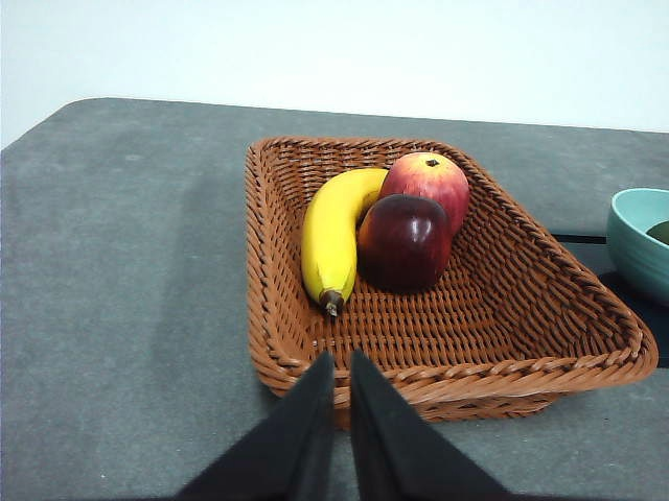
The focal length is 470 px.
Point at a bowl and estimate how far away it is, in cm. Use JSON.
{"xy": [639, 242], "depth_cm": 33.3}
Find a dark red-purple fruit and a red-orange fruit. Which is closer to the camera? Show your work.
Dark red-purple fruit: pixel (404, 240), depth ≈ 30.3 cm
Red-orange fruit: pixel (428, 184), depth ≈ 34.2 cm
Comparison: 30.3 < 34.2
Closer to the camera: dark red-purple fruit
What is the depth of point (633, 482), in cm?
23.3
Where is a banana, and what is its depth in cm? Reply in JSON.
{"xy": [337, 232], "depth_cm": 31.8}
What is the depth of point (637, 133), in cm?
75.6
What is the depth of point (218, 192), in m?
0.456
